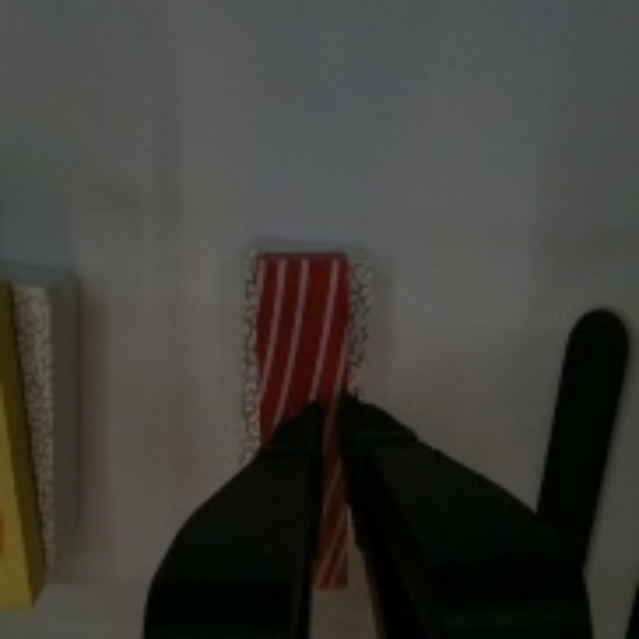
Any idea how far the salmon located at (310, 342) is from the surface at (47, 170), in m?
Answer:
0.095 meters or so.
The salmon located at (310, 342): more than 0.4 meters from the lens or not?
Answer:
No
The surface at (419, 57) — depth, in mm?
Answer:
It's 170 millimeters away.
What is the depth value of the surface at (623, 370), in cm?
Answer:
Close to 18.4 centimeters.
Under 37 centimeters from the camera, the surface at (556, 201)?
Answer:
Yes
